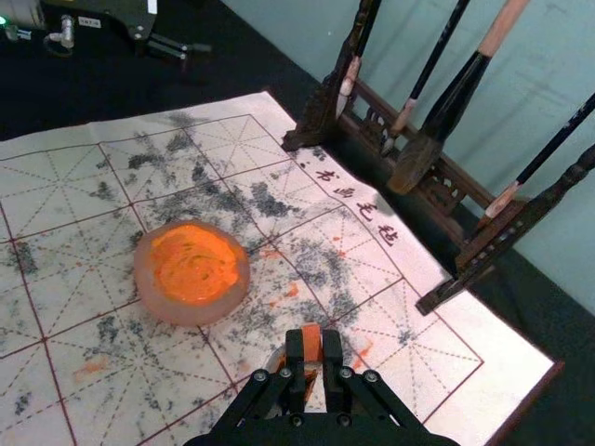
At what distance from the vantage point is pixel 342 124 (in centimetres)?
43.3

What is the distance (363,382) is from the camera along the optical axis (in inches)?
5.18

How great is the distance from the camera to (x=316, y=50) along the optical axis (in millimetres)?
590

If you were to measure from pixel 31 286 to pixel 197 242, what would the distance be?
0.130 meters

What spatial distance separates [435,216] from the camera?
358 mm

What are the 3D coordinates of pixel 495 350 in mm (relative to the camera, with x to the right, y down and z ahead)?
(182, 116, 330)

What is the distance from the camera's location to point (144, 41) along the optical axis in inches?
13.37

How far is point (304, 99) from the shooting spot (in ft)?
1.815

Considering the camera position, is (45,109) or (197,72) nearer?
(45,109)

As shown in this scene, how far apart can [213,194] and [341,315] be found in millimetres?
182

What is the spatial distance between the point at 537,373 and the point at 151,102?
51.5 cm

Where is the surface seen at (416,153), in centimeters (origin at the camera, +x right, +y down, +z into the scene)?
(10.8, -6.1, 32.3)

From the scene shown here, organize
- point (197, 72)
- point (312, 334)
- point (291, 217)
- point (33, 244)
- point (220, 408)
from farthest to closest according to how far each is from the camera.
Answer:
1. point (197, 72)
2. point (291, 217)
3. point (33, 244)
4. point (220, 408)
5. point (312, 334)

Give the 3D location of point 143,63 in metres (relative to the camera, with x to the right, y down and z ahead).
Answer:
(-0.219, -0.231, 0.525)

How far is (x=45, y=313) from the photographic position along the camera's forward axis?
272 millimetres

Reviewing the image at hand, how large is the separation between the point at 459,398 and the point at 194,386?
0.210 m

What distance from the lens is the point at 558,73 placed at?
13.74 inches

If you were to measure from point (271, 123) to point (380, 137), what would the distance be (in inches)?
6.52

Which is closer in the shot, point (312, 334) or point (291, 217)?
point (312, 334)

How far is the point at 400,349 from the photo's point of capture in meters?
0.312

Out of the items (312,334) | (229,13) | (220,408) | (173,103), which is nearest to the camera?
(312,334)

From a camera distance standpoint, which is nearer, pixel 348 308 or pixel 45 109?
pixel 348 308

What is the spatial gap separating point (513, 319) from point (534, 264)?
0.098m
